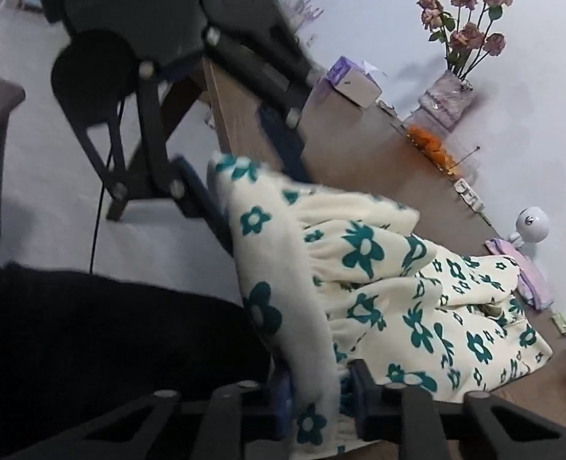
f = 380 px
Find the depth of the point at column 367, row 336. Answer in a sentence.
From where the picture was taken, the point at column 367, row 336 is about 0.153 m away.
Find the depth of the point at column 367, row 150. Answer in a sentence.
From where the picture was taken, the point at column 367, row 150 is about 0.601 m away.
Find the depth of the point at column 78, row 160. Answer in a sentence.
From where the picture was taken, the point at column 78, row 160 is about 1.343 m away.
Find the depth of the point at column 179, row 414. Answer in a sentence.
From where the picture was taken, the point at column 179, row 414 is about 0.079 m away.
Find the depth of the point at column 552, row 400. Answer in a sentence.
From where the picture was taken, the point at column 552, row 400 is about 0.338 m away.
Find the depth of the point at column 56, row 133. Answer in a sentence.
From where the picture was taken, the point at column 56, row 133 is about 1.375 m away.
